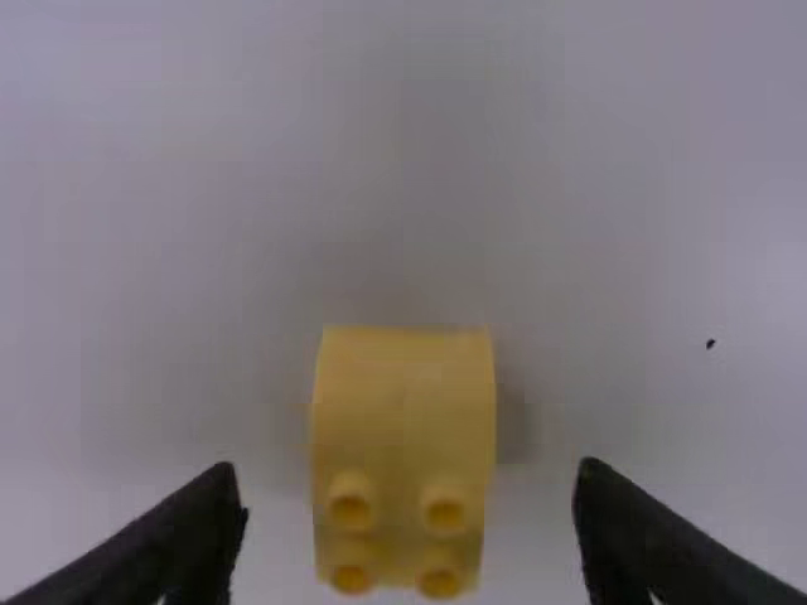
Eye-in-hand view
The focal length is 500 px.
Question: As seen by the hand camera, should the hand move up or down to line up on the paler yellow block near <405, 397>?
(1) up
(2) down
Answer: 1

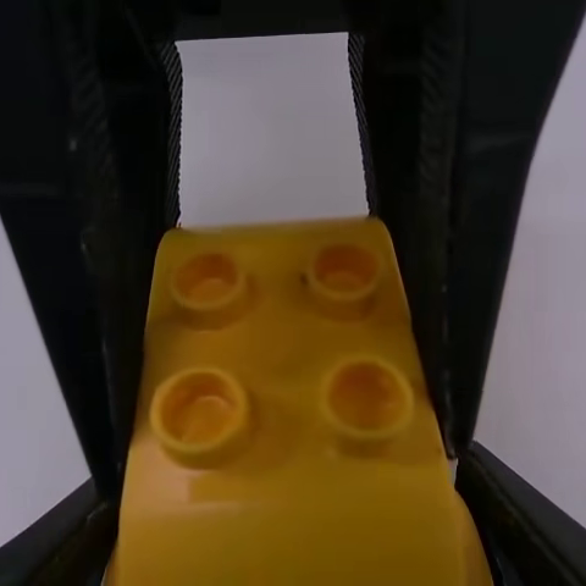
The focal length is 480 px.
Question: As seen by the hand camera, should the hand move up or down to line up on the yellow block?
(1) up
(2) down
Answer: 1

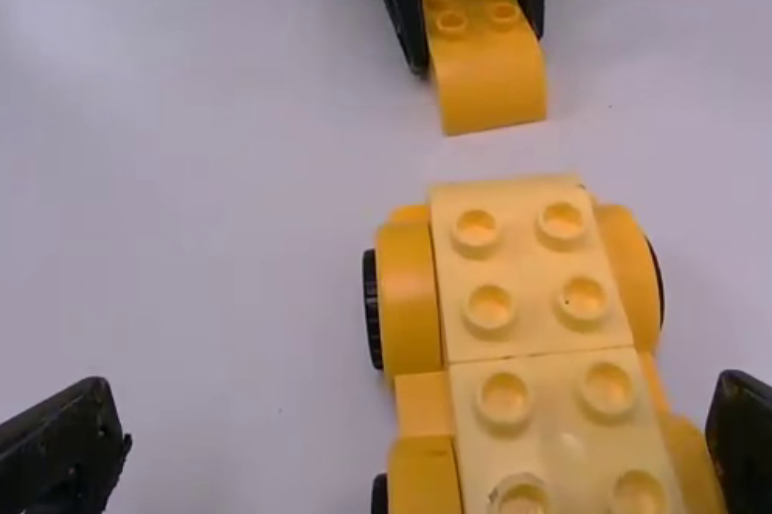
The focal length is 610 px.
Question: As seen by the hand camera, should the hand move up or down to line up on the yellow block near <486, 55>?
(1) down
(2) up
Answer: 2

